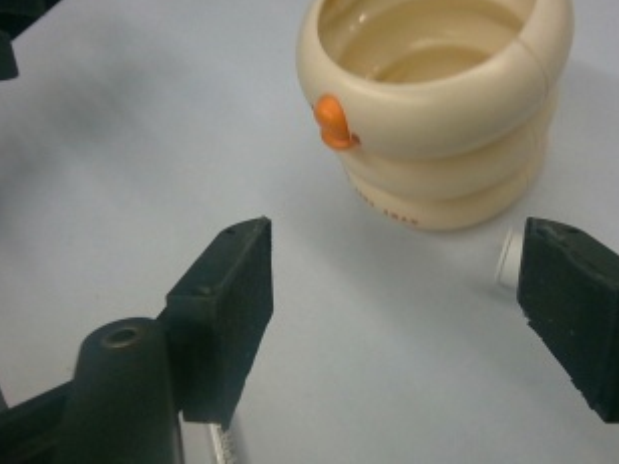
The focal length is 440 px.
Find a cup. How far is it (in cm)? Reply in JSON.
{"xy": [435, 103], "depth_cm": 13.7}
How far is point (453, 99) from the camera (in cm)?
13.6
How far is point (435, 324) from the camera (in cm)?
20.4
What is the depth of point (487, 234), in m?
0.216
